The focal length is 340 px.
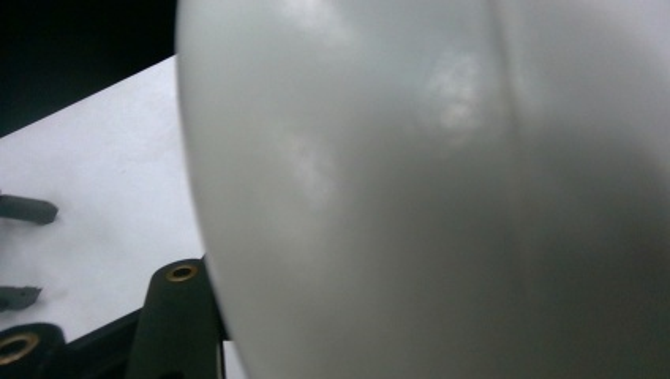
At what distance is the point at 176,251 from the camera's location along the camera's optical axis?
1.018 ft

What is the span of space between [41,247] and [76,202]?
50 millimetres

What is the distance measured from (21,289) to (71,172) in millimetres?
144

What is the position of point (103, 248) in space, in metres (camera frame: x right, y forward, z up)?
(-0.211, 0.312, -0.055)

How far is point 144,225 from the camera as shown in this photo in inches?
12.88

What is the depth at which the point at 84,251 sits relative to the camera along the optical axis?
31.1 cm

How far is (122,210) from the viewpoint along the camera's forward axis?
337mm

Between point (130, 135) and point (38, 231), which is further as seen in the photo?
point (130, 135)

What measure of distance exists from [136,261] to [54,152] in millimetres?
192

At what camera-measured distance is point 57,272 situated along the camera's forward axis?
11.74 inches

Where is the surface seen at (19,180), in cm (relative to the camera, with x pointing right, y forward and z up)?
(-33.1, 35.9, 0.9)

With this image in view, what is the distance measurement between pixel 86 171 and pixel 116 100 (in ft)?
0.39

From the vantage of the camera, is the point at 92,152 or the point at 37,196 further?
the point at 92,152

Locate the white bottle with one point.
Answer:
(441, 190)

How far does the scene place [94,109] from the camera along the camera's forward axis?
0.43 metres

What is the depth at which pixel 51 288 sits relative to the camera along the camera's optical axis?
11.41 inches

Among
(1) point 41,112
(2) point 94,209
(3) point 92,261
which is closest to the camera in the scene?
(3) point 92,261

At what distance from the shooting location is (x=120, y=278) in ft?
0.97
